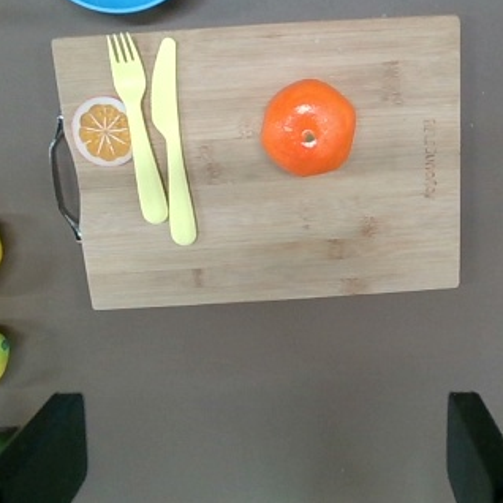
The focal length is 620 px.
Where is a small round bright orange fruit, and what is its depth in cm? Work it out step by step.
Location: (307, 135)
Edge pixels: (308, 79), (308, 174)
Size in pixels = 174 - 79 = 95 px
Physical size: about 7.3 cm
Distance = focal length * physical size / size in pixels = 620 * 7.3 / 95 = 47.6 cm
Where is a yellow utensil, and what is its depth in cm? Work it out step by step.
Location: (128, 68)
Edge pixels: (121, 34), (153, 221)
Size in pixels = sqrt((153 - 121)^2 + (221 - 34)^2) = 190 px
Physical size: about 15.6 cm
Distance = focal length * physical size / size in pixels = 620 * 15.6 / 190 = 50.9 cm
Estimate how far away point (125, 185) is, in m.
0.517
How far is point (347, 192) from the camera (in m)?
0.526
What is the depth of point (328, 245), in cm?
53.6
